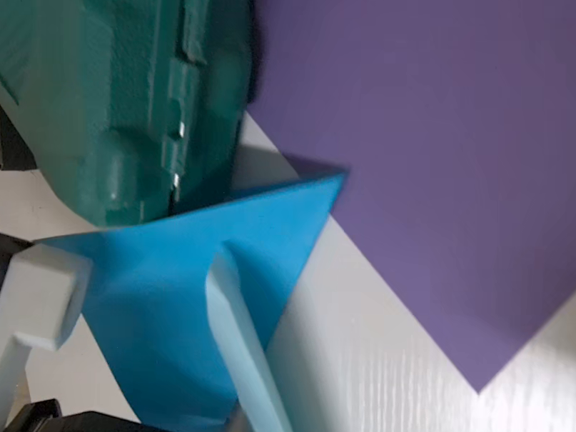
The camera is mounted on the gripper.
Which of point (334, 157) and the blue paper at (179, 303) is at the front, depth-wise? It looks like point (334, 157) is nearer.
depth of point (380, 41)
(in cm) Around 13.0 centimeters.
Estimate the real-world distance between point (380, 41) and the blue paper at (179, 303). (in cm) Approximately 12.9 centimeters.
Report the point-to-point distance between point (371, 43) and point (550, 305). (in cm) Straight line: 7.8 centimeters.
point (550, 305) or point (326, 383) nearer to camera Point (550, 305) is in front.
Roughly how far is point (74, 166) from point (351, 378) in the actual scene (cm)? It's about 11.3 centimeters.
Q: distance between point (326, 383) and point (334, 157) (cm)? Estimated: 7.1 centimeters.
